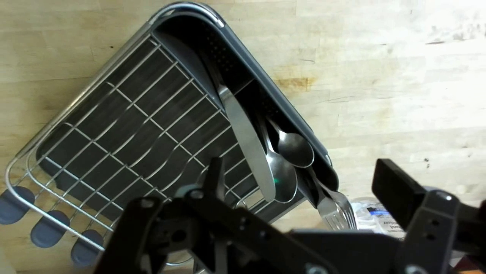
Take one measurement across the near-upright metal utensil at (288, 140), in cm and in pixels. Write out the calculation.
Physical span: about 3.0 cm
Endpoints: (279, 153), (295, 133)
Span in the image = sqrt((295 - 279)^2 + (153 - 133)^2) = 26 px
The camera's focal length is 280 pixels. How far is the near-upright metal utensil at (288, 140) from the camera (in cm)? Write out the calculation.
Distance = focal length * physical span / span in the image = 280 * 3.0 / 26 = 32.3 cm
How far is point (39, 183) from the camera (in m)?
0.404
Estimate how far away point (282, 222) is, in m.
0.600
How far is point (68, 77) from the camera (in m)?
0.428
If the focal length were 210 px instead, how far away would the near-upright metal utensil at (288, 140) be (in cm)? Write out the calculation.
Distance = focal length * physical span / span in the image = 210 * 3.0 / 26 = 24.2 cm
